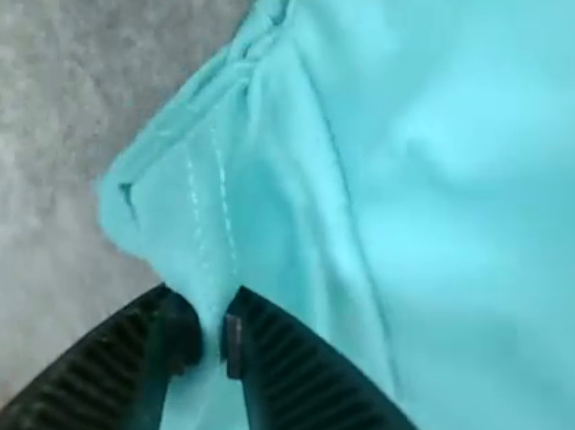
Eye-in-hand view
camera proximity the point at (531,89) vs the point at (300,309) ... The point at (531,89).
the point at (123,14) z distance from camera ... 0.132 m.
lens-to-teal shirt seen at (473,144) distance ... 0.133 m.
